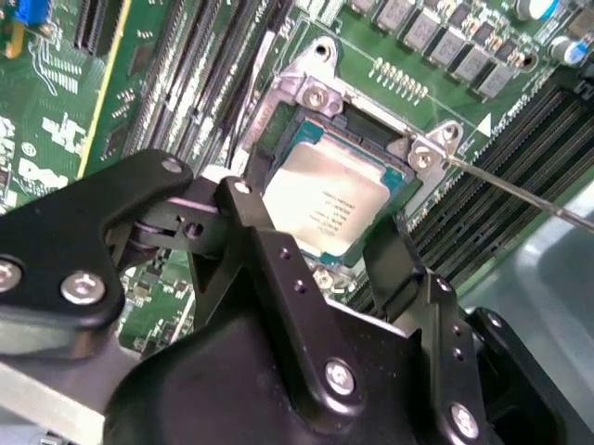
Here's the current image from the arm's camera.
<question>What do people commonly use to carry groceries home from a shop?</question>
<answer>A shopping bag</answer>
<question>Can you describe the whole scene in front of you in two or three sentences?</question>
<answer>I'm looking down at a green circuit board with a square silver processor sitting in its socket. Long dark slots run along both sides of the socket, and small electronic parts are spread over the board. The black jointed parts of my gripper fill much of the lower part of the view.</answer>
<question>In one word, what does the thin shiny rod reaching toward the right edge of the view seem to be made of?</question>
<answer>Metal</answer>
<question>The point at (32, 94) is less than 0.21 m from camera, true? True or false?</question>
<answer>true</answer>
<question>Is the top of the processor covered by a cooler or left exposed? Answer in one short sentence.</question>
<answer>The top of the processor is exposed.</answer>
